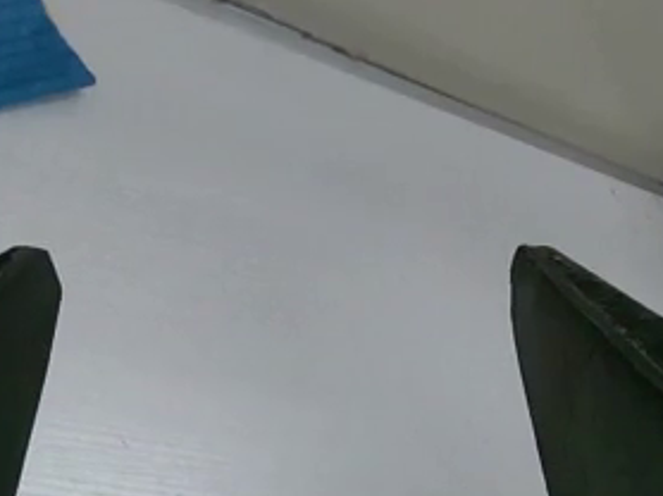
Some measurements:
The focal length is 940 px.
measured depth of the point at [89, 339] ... 512 millimetres
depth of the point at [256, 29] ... 725 millimetres
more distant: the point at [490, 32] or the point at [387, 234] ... The point at [490, 32]
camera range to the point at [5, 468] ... 130 millimetres
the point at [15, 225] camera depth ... 514 millimetres
